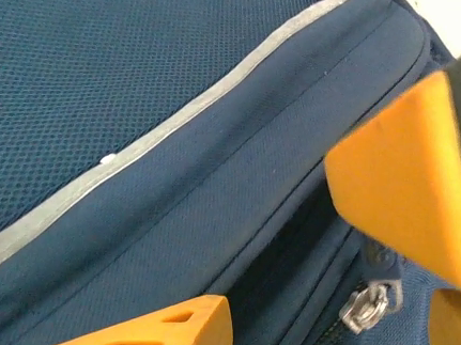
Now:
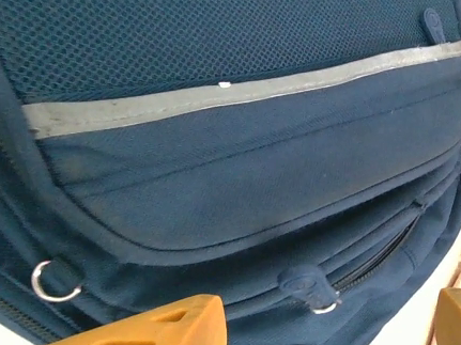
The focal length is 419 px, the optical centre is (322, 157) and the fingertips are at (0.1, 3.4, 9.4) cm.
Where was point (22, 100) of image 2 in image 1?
out of view
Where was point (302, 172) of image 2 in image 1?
[246, 185]
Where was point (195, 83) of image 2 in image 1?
[73, 177]
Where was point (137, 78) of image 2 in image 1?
[1, 211]
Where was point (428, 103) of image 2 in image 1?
[365, 43]
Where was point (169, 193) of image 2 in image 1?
[94, 301]
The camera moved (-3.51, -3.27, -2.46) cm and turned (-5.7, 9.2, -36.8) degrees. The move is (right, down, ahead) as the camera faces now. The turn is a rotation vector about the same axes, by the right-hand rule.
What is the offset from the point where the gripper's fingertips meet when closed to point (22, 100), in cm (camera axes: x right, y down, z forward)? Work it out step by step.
In image 1: out of view, so can't triangulate
Estimated depth ~ 10.4 cm
Right of the camera ~ -7.6 cm
Down from the camera ~ -1.4 cm
From the fingertips = (right, down, depth) - fingertips = (-7.6, -1.4, 10.4) - (0.1, 3.4, 9.4) = (-7.7, -4.8, 1.0) cm
Between the fingers? no
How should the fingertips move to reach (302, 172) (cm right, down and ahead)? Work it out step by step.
In image 1: (246, 185)
Lens distortion: small
Without the rotation = (246, 185) rotated by (5.7, -9.2, 36.8) degrees = (189, 71)
Disparity in x = 189 - 302 = -113 px
Pixels from centre = 189 - 322 = -133 px
Depth = (focal length * move right - pixels from centre * move ahead) / disparity = (419 * (-3.51) - (-133) * (-2.46)) / (-113) = (-1470.69 - 327.18) / (-113) = -1797.87 / (-113) = 15.9 cm
Right of the camera = (x - centre x) * depth / focal length = (302 - 322) * 15.9 / 419 = -0.8 cm
Down from the camera = (y - centre y) * depth / focal length = (172 - 157) * 15.9 / 419 = 0.6 cm
From the fingertips = (right, down, depth) - fingertips = (-0.8, 0.6, 15.9) - (0.1, 3.4, 9.4) = (-0.9, -2.8, 6.5) cm
Between the fingers? no
